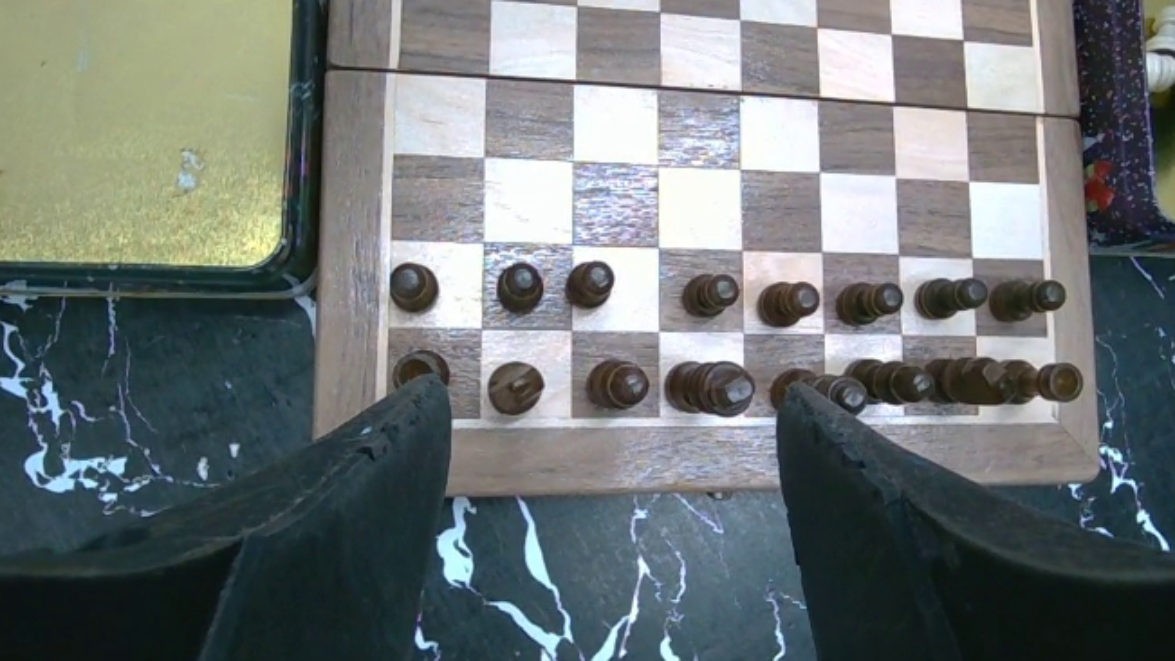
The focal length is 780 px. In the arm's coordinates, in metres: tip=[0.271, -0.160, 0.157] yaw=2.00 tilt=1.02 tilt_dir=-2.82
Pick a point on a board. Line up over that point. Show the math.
Board: at (639, 107)
Spot straight below the gripper: (552, 400)
Error right in the picture ≈ 0.029 m
Error up in the picture ≈ 0.104 m
Picture right, in the arm's axes = (cos(yaw), sin(yaw)) = (cos(2.00), sin(2.00)) = (-0.416, 0.909)
Picture up, in the arm's axes = (-sin(yaw), cos(yaw)) = (-0.909, -0.416)
Move = error right × picture right + error up × picture up = 0.029 × (-0.416, 0.909) + 0.104 × (-0.909, -0.416) = (-0.107, -0.017) m
Target = tip + move = (0.271, -0.160) + (-0.107, -0.017) = (0.164, -0.177) m
Length of the move = √((-0.107)² + (-0.017)²) = 0.108 m
Lined up before the move (within 0.02 m)? 0.108 ≥ 0.02, so no
